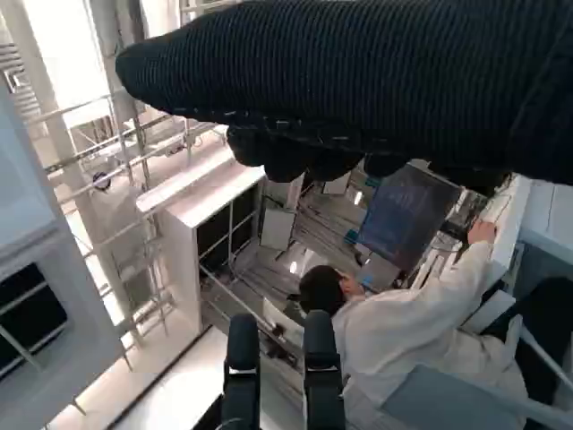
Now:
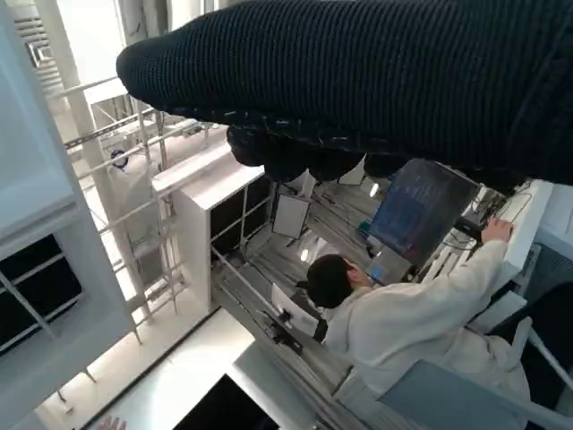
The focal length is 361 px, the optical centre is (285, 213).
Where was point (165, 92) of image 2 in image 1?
on the gripper
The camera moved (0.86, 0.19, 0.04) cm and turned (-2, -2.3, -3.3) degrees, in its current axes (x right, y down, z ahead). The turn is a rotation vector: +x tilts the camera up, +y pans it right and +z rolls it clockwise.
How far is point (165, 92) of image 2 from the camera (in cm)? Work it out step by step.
In image 1: it moves with the camera, so can't triangulate
Depth by eye ~ 8.0 cm
